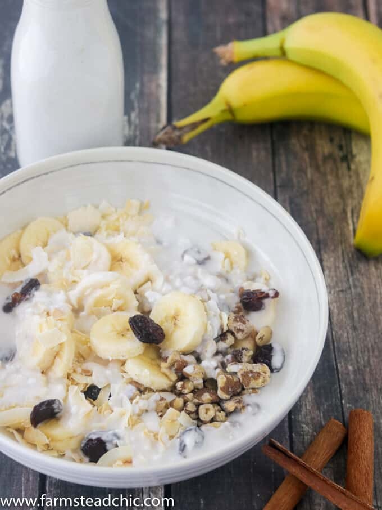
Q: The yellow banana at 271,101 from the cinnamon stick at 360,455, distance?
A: Approx. 23.5 cm
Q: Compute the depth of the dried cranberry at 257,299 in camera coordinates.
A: Approx. 54.1 cm
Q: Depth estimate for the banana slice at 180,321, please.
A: Approx. 52.0 cm
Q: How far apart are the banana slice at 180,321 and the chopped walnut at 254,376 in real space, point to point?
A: Approx. 4.6 cm
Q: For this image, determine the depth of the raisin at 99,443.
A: Approx. 48.2 cm
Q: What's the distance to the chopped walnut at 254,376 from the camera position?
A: Approx. 50.5 cm
